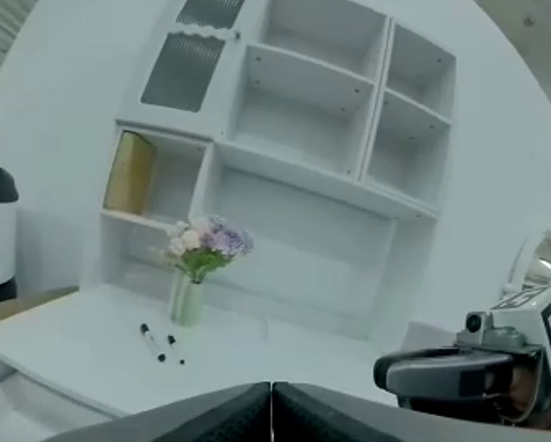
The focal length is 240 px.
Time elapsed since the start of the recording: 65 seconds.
Operator: Which of the markers at pixel (150, 338) and pixel (401, 190) is at the greater distance from the camera?
Robot: pixel (401, 190)
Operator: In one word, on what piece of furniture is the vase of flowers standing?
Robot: Desk
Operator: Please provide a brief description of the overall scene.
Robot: A white desk with a hutch of mostly empty shelves stands against a pale wall. A vase of pink and purple flowers and two markers rest on the desktop, and a yellowish-brown item stands in one compartment. Dark gripper parts are visible along the bottom edge, and another mechanical device appears at the right.
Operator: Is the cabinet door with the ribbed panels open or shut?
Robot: Shut
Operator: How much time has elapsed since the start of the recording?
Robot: 65 seconds
